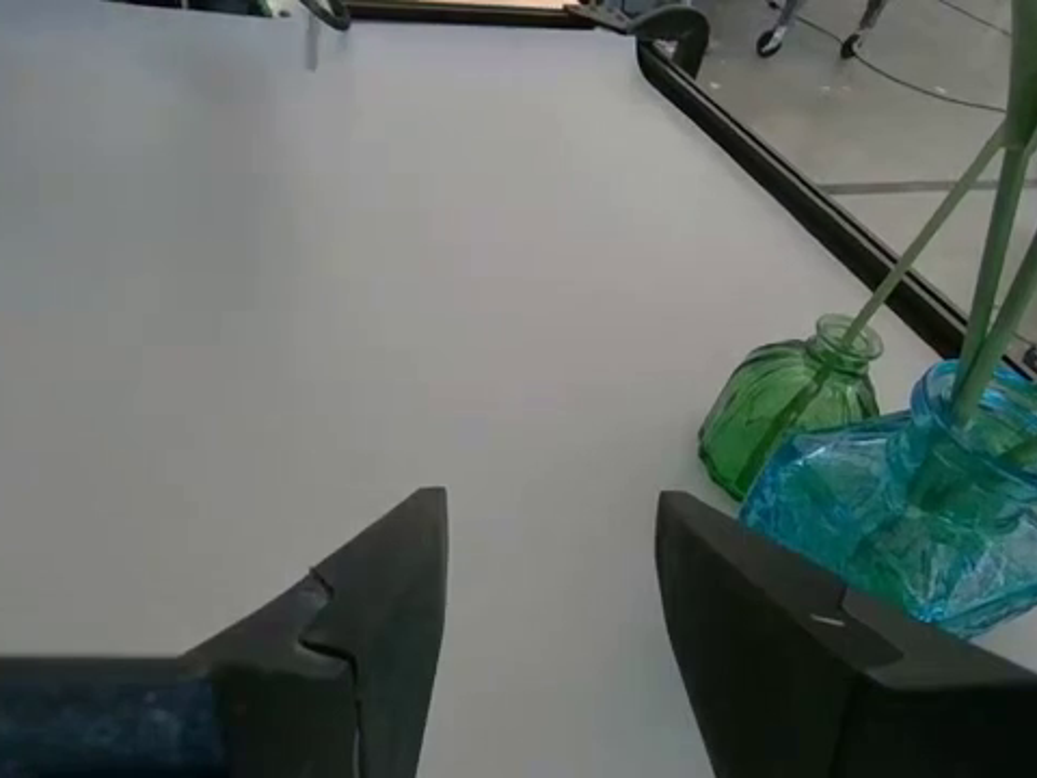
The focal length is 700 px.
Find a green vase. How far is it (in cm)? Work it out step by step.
Location: (798, 390)
Edge pixels: (701, 454), (881, 342)
Size in the image = sqrt((881 - 701)^2 + (454 - 342)^2) = 212 px
Actual size: about 8.6 cm
Distance from the camera = focal length * actual size / size in the image = 700 * 8.6 / 212 = 28.4 cm
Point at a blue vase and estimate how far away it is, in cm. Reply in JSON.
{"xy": [889, 495], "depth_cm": 19.0}
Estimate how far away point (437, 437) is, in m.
0.305
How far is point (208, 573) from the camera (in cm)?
24.4
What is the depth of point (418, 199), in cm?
43.0
